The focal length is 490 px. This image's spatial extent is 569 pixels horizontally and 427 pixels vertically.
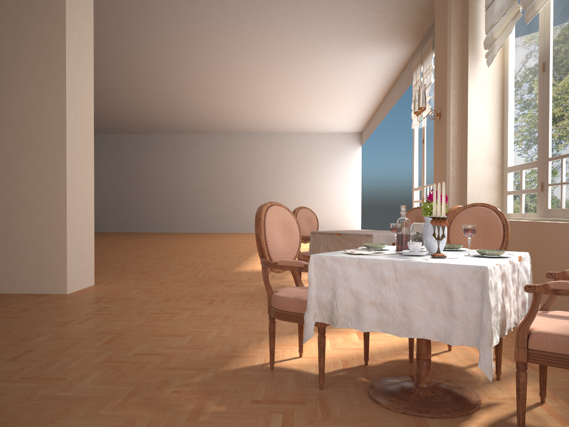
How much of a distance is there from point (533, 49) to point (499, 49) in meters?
0.30

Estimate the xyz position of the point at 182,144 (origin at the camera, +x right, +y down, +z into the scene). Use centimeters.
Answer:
(-411, -301, 1986)

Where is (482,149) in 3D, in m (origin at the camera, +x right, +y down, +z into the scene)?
(2.00, -0.71, 4.97)

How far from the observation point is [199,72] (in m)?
11.1

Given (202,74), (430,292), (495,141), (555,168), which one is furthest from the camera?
(202,74)

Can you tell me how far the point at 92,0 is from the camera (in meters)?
5.74

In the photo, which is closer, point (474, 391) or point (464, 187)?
point (474, 391)

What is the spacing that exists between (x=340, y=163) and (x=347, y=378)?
17.3 meters

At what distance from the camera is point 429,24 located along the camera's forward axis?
8.21 metres

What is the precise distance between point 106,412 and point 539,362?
1767 millimetres

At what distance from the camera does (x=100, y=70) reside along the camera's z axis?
1096 cm

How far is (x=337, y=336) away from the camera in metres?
3.45

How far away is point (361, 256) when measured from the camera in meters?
2.15

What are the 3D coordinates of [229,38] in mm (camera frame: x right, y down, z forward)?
(-992, -3275, 8929)

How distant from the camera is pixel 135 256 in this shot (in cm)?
945

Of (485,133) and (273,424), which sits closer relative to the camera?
(273,424)

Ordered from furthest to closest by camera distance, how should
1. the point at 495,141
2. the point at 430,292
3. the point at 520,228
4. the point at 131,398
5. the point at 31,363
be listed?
1. the point at 495,141
2. the point at 520,228
3. the point at 31,363
4. the point at 131,398
5. the point at 430,292

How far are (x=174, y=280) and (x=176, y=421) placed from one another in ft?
14.0

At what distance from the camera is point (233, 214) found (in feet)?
65.0

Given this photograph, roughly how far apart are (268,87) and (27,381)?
1076cm

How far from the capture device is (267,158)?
19.7 meters

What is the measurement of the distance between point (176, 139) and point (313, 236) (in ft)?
52.7

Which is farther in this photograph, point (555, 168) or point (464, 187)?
point (464, 187)
